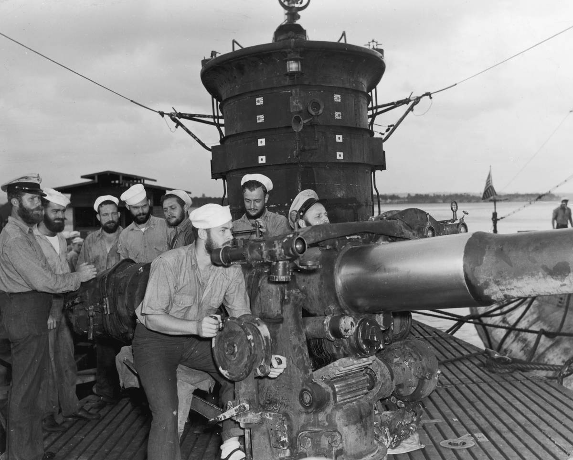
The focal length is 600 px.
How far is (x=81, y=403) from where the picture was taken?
509 cm

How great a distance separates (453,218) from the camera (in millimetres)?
4137

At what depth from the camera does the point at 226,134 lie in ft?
29.6

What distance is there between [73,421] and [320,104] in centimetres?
523

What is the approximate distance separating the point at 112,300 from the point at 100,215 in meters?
1.41

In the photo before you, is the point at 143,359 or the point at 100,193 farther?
the point at 100,193

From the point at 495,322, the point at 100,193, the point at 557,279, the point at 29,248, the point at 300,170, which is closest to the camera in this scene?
the point at 557,279

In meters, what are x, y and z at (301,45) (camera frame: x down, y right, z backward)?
(-2.48, 0.20, -8.02)

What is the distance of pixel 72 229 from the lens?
20.1m

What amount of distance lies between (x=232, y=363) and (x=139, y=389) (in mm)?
2820

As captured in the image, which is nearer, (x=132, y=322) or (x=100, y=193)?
(x=132, y=322)

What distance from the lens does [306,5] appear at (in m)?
8.59

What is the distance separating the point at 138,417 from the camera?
4.75 metres

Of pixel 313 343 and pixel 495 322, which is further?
pixel 495 322

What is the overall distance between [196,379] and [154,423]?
1.88 ft

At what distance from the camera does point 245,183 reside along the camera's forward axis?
4.86 metres

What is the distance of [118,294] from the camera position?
14.3 feet

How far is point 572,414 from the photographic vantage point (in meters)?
4.52

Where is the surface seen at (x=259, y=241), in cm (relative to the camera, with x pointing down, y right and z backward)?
(5, -13, -288)

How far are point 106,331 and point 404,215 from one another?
7.92 ft

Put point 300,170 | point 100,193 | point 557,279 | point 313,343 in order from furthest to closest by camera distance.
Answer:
point 100,193, point 300,170, point 313,343, point 557,279

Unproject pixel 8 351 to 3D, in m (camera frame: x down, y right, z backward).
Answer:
(1.00, -2.30, -4.93)

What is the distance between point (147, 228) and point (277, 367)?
2.95m
